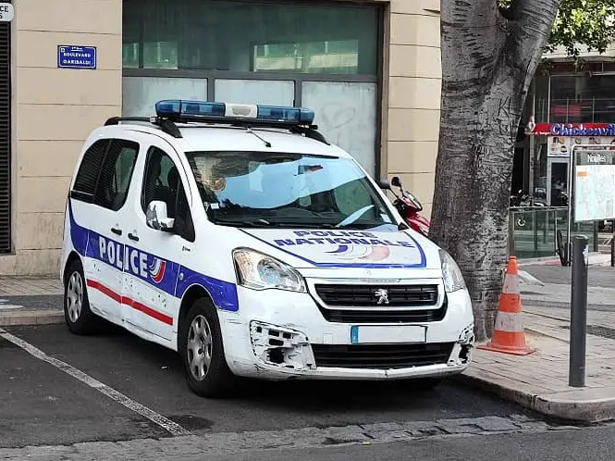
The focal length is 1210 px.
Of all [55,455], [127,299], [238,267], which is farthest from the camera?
[127,299]

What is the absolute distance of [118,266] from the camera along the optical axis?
9.22 meters

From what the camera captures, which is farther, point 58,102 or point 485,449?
point 58,102

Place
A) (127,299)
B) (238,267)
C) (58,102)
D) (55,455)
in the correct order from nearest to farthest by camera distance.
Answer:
1. (55,455)
2. (238,267)
3. (127,299)
4. (58,102)

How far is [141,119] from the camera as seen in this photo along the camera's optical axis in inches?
383

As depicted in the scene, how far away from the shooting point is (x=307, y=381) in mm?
8573

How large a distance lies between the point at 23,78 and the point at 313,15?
3987 mm

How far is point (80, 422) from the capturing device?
7.18m

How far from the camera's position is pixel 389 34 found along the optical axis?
15852 mm

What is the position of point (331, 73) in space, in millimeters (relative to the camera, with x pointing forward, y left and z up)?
(15825, -316, 2058)

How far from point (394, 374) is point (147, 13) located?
8.43 m

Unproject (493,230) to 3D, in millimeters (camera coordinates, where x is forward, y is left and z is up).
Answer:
(10166, -1553, -3)

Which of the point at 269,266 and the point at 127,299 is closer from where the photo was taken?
the point at 269,266

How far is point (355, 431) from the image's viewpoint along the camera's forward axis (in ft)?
24.1

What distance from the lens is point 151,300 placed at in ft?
28.4

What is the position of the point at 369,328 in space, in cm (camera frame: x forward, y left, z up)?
(753, -38, -61)

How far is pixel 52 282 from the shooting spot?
13.5m

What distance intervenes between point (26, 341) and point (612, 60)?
33835 mm

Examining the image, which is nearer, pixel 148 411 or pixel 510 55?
pixel 148 411

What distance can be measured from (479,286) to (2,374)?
157 inches

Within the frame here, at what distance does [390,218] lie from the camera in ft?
29.2

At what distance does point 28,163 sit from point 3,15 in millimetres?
3885

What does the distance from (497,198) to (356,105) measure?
19.9ft
